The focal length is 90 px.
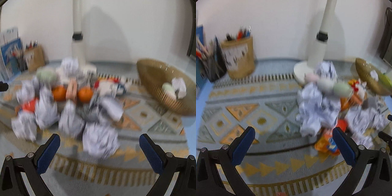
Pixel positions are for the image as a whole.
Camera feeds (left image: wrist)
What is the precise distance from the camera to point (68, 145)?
135 mm

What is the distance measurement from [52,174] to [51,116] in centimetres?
10.3

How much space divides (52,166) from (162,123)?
0.224 metres

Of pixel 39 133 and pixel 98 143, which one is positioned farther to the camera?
pixel 39 133

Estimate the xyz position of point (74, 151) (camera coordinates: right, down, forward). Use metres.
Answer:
(-0.037, 0.083, 0.127)

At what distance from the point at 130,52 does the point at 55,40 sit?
325mm

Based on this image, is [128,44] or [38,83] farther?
[128,44]

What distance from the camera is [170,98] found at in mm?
152

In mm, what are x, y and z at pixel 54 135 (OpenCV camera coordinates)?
(-51, 43, 93)

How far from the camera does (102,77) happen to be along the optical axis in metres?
0.288

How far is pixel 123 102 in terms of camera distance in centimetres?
20.9

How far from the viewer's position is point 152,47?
0.914 ft

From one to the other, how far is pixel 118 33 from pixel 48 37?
0.304 m

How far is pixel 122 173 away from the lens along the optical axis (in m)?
0.100

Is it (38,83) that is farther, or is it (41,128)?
(38,83)

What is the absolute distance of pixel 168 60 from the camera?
0.923 feet

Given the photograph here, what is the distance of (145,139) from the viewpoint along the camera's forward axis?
85 mm

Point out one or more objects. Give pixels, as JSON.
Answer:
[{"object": "amber ribbed glass plate", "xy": [156, 84]}, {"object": "paper ball", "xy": [180, 87]}]
